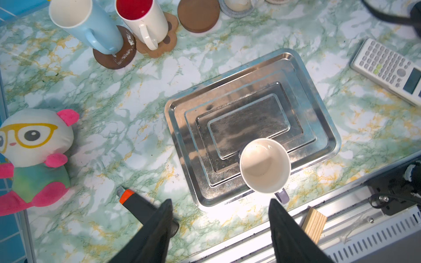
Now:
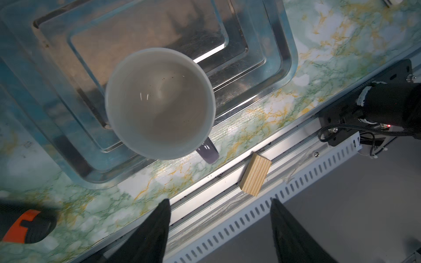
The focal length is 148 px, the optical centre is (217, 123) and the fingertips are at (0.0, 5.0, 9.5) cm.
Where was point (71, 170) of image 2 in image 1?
[195, 194]
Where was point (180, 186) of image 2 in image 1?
[252, 223]
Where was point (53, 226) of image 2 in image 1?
[177, 230]
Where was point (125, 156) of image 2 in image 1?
[222, 191]
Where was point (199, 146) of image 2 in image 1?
[280, 189]
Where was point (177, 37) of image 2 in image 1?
[260, 124]
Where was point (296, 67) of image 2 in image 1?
[340, 144]
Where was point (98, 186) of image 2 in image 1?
[205, 209]
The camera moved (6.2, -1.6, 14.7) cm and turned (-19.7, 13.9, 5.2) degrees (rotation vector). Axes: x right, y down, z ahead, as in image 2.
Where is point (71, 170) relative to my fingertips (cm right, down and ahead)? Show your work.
Same point in image 1: (195, 194)
Lens distortion: small
Without the rotation = (195, 194) rotated by (19.7, -13.9, -5.2) degrees = (164, 144)
Shift in x = 164 − 71 = 93 px
Pixels from centre = 164 − 217 = -53 px
Depth = (focal length × move right − pixels from centre × move ahead) ÷ shift = (148 × 6.2 − (-53) × 14.7) ÷ 93 = (917.6 − (-779.1)) ÷ 93 = 1696.7 ÷ 93 = 18.2 cm
Right of the camera ≈ -18.0 cm
Down from the camera ≈ 5.5 cm
Offset = (right, down, depth) − fingertips = (-18.0, 5.5, 18.2) − (0.0, 5.0, 9.5) = (-18.0, 0.5, 8.7) cm
Between the fingers? no
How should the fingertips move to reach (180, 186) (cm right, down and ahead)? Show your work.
Same point in image 1: (252, 223)
Lens distortion: small
Without the rotation = (252, 223) rotated by (19.7, -13.9, -5.2) degrees = (218, 158)
Shift in x = 218 − 180 = 38 px
Pixels from centre = 218 − 217 = 1 px
Depth = (focal length × move right − pixels from centre × move ahead) ÷ shift = (148 × 6.2 − 1 × 14.7) ÷ 38 = (917.6 − 14.7) ÷ 38 = 902.9 ÷ 38 = 23.8 cm
Right of the camera ≈ -6.0 cm
Down from the camera ≈ 9.6 cm
Offset = (right, down, depth) − fingertips = (-6.0, 9.6, 23.8) − (0.0, 5.0, 9.5) = (-6.0, 4.6, 14.3) cm
Between the fingers? no
